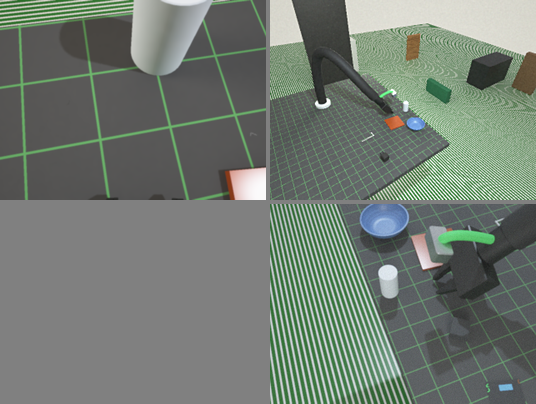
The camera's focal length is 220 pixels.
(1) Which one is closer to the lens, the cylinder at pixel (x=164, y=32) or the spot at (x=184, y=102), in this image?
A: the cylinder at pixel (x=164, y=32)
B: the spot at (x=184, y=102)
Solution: A
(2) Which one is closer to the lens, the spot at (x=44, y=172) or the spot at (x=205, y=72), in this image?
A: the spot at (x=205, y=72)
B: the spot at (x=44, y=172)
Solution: B
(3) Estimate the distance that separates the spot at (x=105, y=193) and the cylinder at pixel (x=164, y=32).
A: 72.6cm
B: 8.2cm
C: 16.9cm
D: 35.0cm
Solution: B
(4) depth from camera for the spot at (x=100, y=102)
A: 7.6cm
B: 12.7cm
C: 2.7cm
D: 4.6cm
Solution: B
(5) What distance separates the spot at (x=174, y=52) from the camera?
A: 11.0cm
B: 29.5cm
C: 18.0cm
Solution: A
